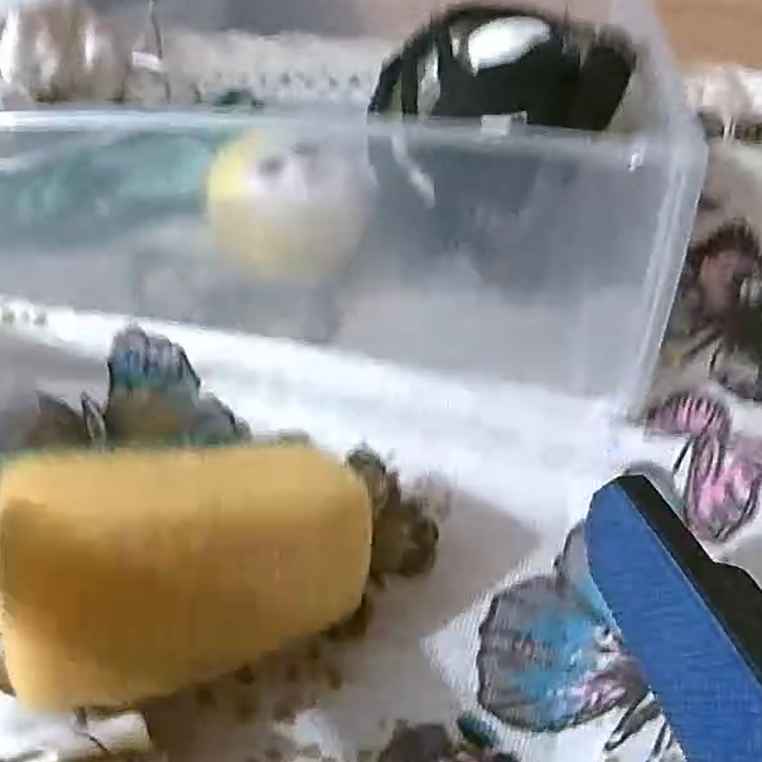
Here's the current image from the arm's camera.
**Told to pick the object farther left in the photo, which should the robot choose: the yellow face ball or the yellow sponge?**
the yellow sponge

**Placing cropped thumbnails of the yellow face ball and the yellow sponge side by side in their original left-to-right order, which would be at the left end, the yellow sponge or the yellow face ball?**
the yellow sponge

**If a torch held at the camera lights two identical objects, which ends up lit more weakly, the yellow sponge or the yellow face ball?**
the yellow face ball

